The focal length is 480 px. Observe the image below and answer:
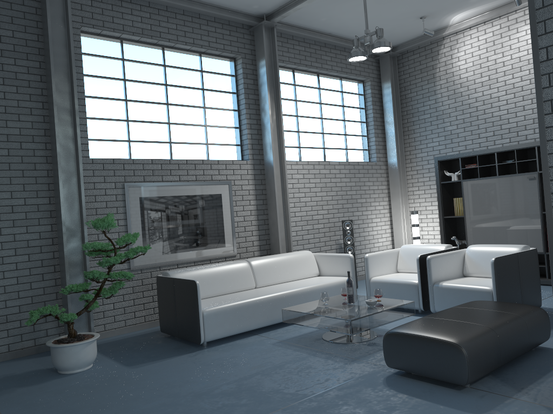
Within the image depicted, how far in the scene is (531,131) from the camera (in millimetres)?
6939

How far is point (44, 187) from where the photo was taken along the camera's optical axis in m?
5.01

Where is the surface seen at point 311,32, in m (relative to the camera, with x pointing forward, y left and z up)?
(7.35, -0.53, 2.68)

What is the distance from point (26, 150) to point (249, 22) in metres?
3.38

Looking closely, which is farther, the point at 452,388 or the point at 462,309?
the point at 462,309

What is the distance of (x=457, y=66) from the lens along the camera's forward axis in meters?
7.77

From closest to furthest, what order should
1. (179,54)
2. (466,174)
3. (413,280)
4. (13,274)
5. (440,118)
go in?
(13,274) < (413,280) < (179,54) < (466,174) < (440,118)

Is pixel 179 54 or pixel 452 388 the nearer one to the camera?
pixel 452 388

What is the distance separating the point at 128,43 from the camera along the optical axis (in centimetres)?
590

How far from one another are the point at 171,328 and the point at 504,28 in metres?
6.36

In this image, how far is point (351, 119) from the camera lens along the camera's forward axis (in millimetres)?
8431

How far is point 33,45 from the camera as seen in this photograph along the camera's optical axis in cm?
502

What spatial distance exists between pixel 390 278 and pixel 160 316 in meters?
2.61

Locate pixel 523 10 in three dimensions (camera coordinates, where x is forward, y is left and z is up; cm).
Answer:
(694, -357, 285)

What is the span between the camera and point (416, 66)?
8352mm

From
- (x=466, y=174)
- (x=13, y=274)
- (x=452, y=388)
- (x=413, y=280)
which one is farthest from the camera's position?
(x=466, y=174)

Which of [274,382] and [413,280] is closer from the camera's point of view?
[274,382]

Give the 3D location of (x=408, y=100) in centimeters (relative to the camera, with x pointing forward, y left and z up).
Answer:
(850, -234, 189)

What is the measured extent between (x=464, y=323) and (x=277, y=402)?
1428 mm

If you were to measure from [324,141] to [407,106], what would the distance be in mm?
1793

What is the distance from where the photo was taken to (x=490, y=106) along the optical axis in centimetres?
739

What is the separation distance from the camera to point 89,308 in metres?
4.37

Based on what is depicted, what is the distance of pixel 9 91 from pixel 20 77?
7.6 inches
